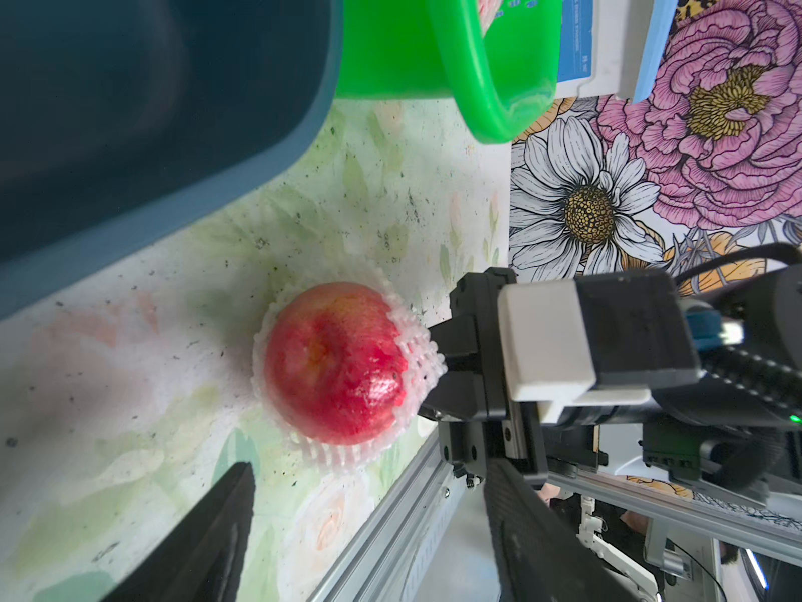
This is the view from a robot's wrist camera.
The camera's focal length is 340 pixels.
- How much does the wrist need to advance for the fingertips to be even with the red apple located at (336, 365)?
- 3.5 centimeters
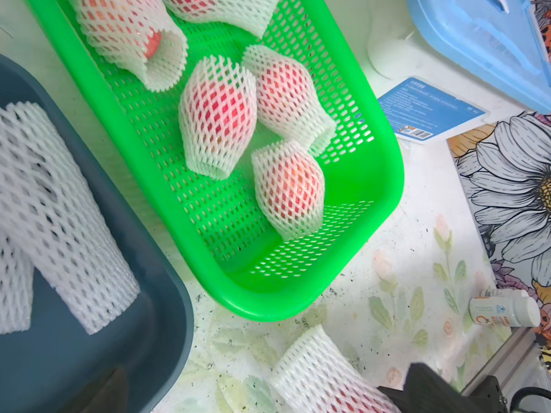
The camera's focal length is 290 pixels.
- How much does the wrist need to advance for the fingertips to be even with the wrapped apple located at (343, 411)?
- 6.8 centimeters
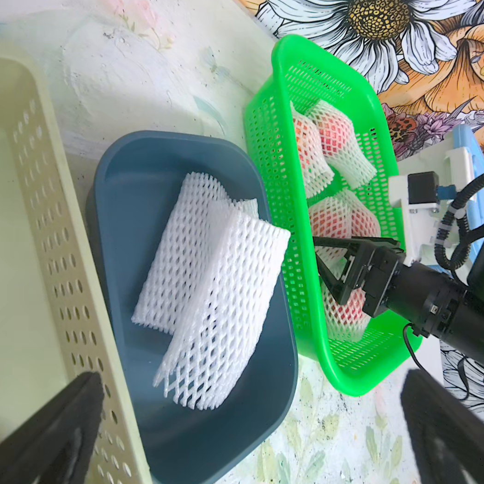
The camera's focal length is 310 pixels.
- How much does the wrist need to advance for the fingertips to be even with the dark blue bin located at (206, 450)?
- 7.7 centimeters
